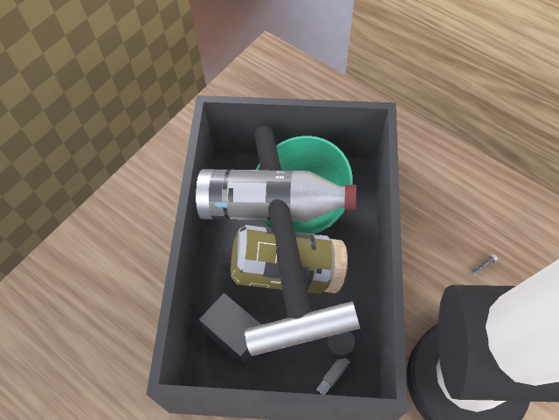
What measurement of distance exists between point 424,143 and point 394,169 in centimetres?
18.5

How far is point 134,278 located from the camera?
76.2 cm

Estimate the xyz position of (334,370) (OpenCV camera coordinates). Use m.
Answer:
(0.066, 0.191, 0.682)

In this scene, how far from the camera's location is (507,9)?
100.3cm

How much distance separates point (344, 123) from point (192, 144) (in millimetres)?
206

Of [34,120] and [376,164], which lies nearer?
[376,164]

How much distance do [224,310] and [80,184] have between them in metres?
0.570

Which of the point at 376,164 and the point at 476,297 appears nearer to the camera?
the point at 476,297

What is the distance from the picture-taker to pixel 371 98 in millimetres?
894

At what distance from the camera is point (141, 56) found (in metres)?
1.051

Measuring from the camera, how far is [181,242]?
0.654m

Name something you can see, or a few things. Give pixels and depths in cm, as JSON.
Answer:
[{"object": "block", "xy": [229, 327], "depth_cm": 66.5}, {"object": "bottle", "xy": [266, 188], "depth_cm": 66.1}]

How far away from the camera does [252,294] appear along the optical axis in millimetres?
744

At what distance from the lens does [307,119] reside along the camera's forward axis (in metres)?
0.765

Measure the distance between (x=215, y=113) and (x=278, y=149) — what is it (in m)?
0.100

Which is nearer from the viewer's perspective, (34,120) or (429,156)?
(429,156)

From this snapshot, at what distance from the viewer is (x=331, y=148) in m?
0.726

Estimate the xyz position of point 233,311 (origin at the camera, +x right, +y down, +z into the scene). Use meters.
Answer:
(-0.054, 0.119, 0.675)
